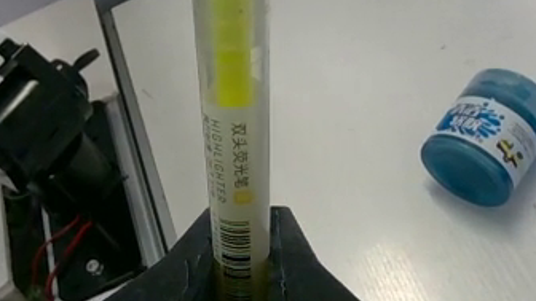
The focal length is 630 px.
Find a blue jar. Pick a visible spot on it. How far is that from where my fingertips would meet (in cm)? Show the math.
Where the fingertips would meet: pixel (247, 221), depth ≈ 14.9 cm
Blue jar: pixel (484, 148), depth ≈ 38.3 cm
Ahead = object depth - fingertip depth = 38.3 - 14.9 = 23.4 cm
Right of the fingertips ≈ 13.6 cm
Down from the fingertips ≈ -1.4 cm
Straight-line distance = √(ahead² + right² + down²) = √(23.4² + 13.6² + (-1.4)²) = 27.1 cm
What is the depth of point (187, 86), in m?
0.584
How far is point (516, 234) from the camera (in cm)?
40.8
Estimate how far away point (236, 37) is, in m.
0.082
